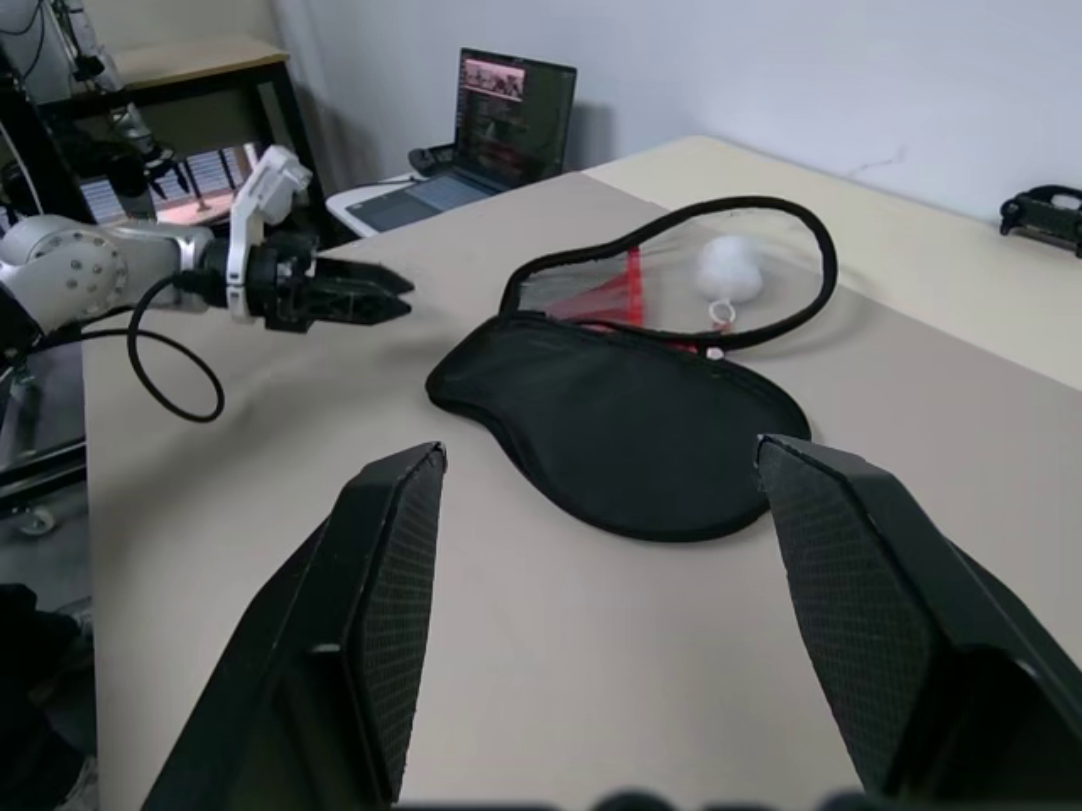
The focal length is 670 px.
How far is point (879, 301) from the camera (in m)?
0.559
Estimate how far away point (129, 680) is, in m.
0.337
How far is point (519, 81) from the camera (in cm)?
116.6
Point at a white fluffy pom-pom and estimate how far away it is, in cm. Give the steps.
Location: (731, 277)
Edge pixels: (730, 235), (730, 301)
Apparent size = 301 - 235 = 66 px
Actual size ≈ 5.8 cm
Depth = focal length × actual size / apparent size = 670 × 5.8 / 66 = 58.9 cm
